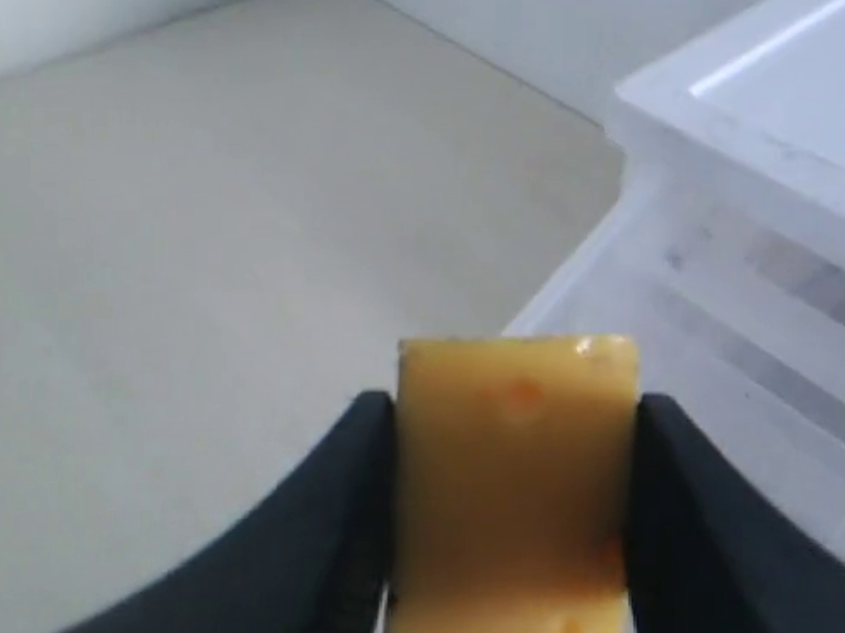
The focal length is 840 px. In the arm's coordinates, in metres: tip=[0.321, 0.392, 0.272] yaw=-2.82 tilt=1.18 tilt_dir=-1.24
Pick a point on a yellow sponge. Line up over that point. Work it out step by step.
Yellow sponge: at (512, 521)
Spot straight below the gripper: (516, 454)
Gap right in the picture ~ -0.001 m
Gap up in the picture ~ -0.011 m
Picture right, in the arm's axes = (cos(yaw), sin(yaw)) = (cos(-2.82), sin(-2.82)) = (-0.949, -0.316)
Picture up, in the arm's axes = (-sin(yaw), cos(yaw)) = (0.316, -0.949)
Move = gap right * picture right + gap up * picture up = -0.001 * (-0.949, -0.316) + (-0.011) * (0.316, -0.949) = (-0.003, 0.011) m
Goal = tip + move = (0.321, 0.392) + (-0.003, 0.011) = (0.318, 0.403) m
Distance to move = sqrt((-0.003)**2 + 0.011**2) = 0.011 m
Lined up before moving (within 0.02 m)? 0.011 < 0.02, so yes
